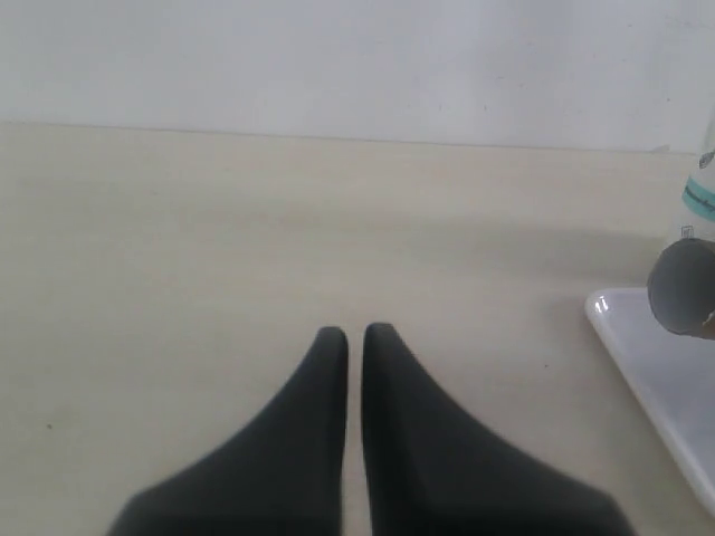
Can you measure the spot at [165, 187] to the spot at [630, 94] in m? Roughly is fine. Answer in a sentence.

The distance from the spot at [165, 187] to the spot at [630, 94] is 0.55m.

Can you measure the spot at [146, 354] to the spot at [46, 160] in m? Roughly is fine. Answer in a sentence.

The distance from the spot at [146, 354] to the spot at [46, 160] is 0.36m.

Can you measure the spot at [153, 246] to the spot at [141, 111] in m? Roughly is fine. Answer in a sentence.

The distance from the spot at [153, 246] to the spot at [141, 111] is 0.27m.

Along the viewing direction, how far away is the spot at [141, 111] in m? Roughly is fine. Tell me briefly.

The depth at the spot at [141, 111] is 0.68m.

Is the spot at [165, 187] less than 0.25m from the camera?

nope

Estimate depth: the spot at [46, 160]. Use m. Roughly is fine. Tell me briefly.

The depth at the spot at [46, 160] is 0.62m.

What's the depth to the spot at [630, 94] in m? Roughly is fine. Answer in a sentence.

The photo places the spot at [630, 94] at a depth of 0.67m.

